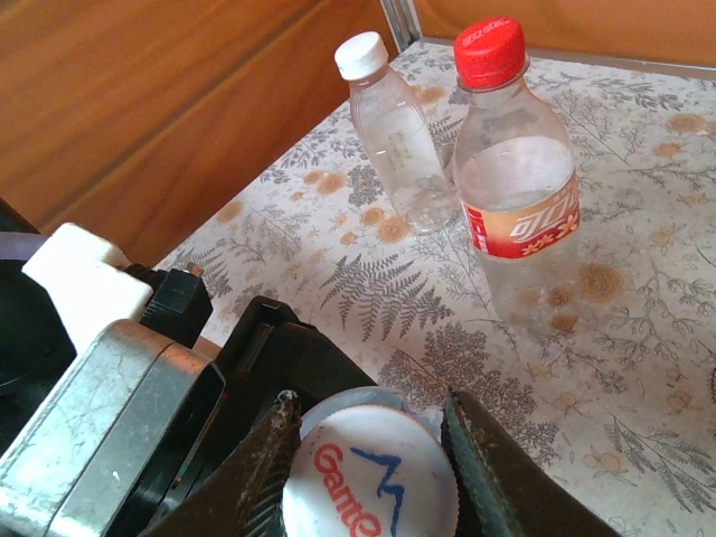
Input: Would sliding the red-label bottle at x=517, y=195 a little leftward in the image bring it nearer to the printed cap at x=369, y=487?
Output: Yes
Input: Which way, right or left in the camera's view, would the red-label bottle at x=517, y=195 move if kicked on the side turned toward the plain bottle at x=394, y=140?
Output: Right
Input: After turning the picture upside down, would the printed cap at x=369, y=487 end up nearer the top edge than the red-label bottle at x=517, y=195?
Output: Yes
Input: Would it be correct to say the plain bottle at x=394, y=140 sits farther from the lens than the red-label bottle at x=517, y=195?
Output: Yes
Input: Scanning the photo from top to bottom, which of the plain bottle at x=394, y=140 or the printed cap at x=369, y=487 would you reach last?
Output: The printed cap
